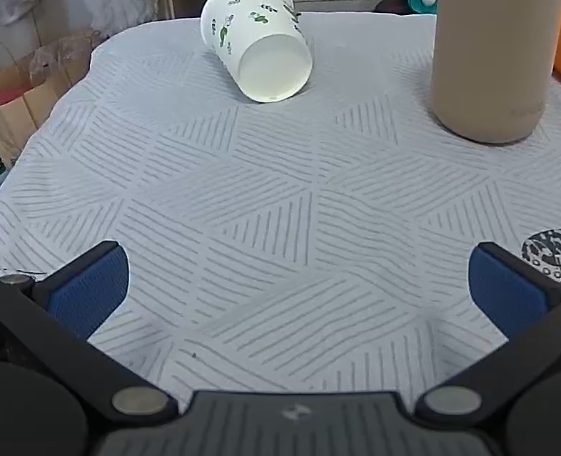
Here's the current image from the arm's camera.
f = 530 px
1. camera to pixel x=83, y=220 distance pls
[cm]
26.3
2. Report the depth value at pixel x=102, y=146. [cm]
31.4
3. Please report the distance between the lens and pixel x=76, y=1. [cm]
114.1
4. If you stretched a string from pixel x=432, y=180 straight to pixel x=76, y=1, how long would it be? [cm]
115.9
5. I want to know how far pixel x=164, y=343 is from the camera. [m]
0.207
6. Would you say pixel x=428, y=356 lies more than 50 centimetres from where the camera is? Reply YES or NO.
NO
